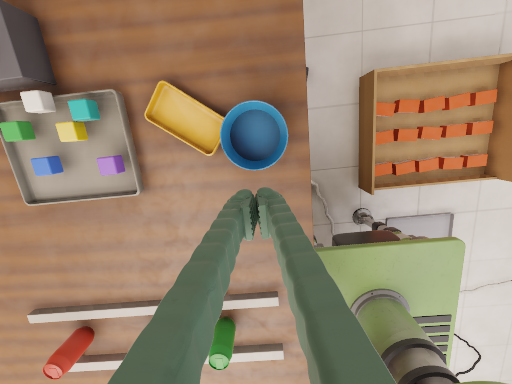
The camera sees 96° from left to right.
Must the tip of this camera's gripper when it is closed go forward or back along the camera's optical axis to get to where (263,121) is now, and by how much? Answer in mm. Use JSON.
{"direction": "forward", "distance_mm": 158}

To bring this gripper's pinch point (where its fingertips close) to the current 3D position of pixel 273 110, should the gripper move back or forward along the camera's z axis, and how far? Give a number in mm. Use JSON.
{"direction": "forward", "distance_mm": 108}

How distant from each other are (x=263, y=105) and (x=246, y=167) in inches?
3.75

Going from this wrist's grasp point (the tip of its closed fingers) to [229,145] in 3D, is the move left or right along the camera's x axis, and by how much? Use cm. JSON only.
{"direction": "left", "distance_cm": 4.4}

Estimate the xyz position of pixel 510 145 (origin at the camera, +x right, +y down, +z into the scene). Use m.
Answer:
(1.119, -0.204, 1.014)

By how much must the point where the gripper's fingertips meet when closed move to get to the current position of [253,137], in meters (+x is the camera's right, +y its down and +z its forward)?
(-0.005, -0.111, 0.165)

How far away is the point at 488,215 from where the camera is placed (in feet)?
3.988

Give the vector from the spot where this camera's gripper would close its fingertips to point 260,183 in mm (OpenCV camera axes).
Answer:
(8, -33, 195)

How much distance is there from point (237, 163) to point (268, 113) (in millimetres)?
106

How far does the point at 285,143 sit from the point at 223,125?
9.5 cm

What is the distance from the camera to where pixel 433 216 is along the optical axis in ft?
4.005

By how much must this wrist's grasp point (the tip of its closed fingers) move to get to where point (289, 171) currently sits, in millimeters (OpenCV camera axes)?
(61, -55, 188)

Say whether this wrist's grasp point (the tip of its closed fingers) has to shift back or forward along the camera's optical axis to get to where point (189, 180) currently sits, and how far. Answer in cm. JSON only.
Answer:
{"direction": "forward", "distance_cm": 19.6}

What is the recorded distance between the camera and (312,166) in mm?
1172

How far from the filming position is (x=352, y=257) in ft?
2.381

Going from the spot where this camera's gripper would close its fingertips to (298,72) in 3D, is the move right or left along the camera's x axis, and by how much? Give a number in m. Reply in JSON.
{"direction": "right", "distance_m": 0.070}

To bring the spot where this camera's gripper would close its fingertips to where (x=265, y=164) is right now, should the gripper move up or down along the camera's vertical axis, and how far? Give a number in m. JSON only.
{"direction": "up", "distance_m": 0.061}

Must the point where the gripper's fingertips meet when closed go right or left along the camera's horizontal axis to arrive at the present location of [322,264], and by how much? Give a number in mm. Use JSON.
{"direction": "right", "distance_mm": 31}

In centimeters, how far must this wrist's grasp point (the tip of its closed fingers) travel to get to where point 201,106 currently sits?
24.5

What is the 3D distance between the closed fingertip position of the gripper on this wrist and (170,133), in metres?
0.242
